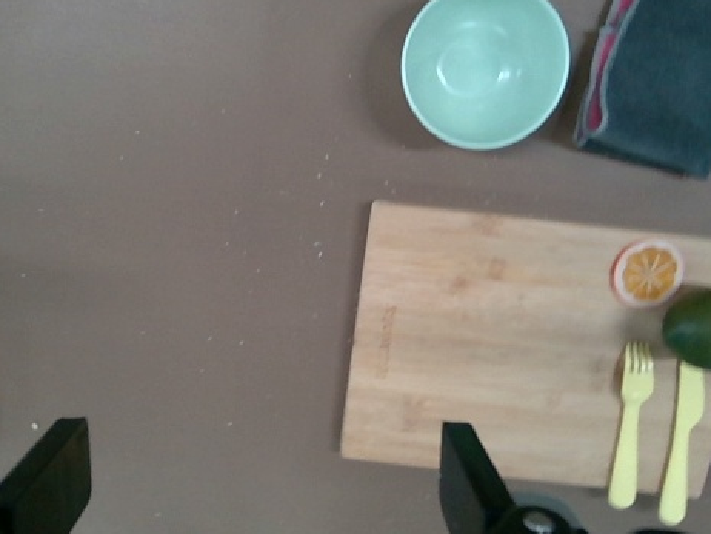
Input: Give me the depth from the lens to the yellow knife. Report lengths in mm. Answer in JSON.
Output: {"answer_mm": 512}
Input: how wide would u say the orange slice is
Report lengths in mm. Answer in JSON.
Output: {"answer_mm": 59}
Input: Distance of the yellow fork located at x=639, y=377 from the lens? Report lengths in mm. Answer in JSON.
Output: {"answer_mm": 503}
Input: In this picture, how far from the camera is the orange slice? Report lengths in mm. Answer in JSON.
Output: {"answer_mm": 488}
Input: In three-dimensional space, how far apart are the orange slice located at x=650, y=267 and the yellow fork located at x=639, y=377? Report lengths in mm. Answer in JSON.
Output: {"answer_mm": 97}
